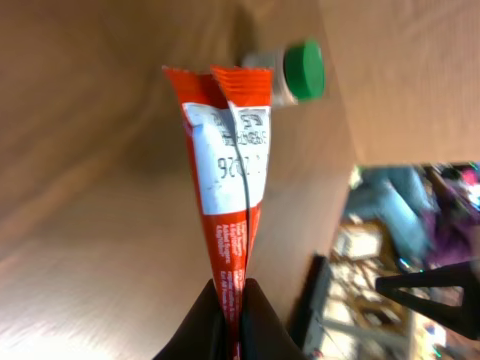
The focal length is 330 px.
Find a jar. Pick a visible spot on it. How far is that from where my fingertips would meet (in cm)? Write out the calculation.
Where the fingertips would meet: pixel (225, 295), depth ≈ 9.5 cm
Jar: pixel (296, 61), depth ≈ 33.2 cm
Ahead = object depth − fingertip depth = 33.2 − 9.5 = 23.7 cm
Right of the fingertips ≈ 7.0 cm
Down from the fingertips ≈ -15.6 cm
Straight-line distance = √(ahead² + right² + down²) = √(23.7² + 7.0² + (-15.6)²) = 29.2 cm
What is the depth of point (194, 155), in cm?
7.6
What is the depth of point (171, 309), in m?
0.293
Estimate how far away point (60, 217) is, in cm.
21.2
